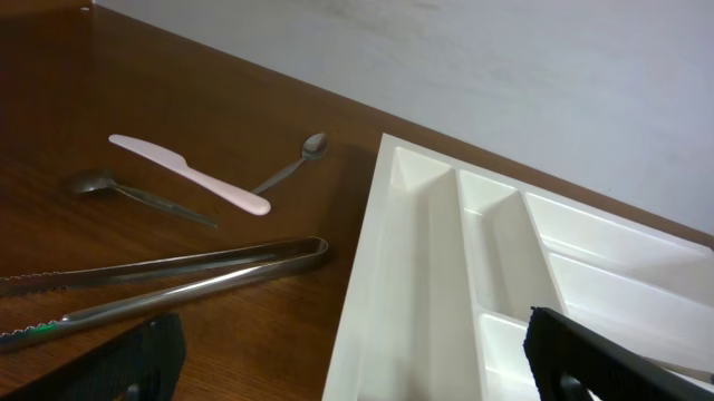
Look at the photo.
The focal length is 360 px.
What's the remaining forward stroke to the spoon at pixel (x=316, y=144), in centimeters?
37.7
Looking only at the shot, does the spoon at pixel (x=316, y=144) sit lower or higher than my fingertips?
higher
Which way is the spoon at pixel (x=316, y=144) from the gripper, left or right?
left
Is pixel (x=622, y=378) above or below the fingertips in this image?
below
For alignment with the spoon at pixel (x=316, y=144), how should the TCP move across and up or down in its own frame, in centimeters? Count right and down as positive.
-5.4, 6.6
